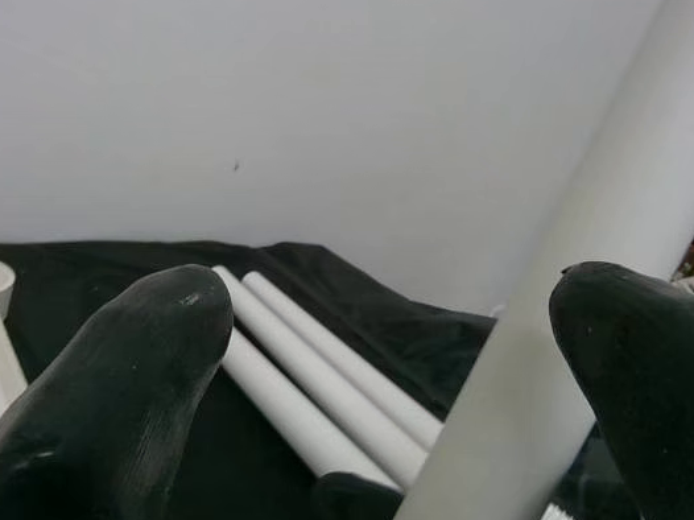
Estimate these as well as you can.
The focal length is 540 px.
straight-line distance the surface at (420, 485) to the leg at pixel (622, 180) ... 3.1 inches.
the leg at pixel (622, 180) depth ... 4.5 inches.
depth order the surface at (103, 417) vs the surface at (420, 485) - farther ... The surface at (420, 485).
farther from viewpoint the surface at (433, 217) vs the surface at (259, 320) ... The surface at (433, 217).
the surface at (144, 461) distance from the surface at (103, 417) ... 0.3 inches.
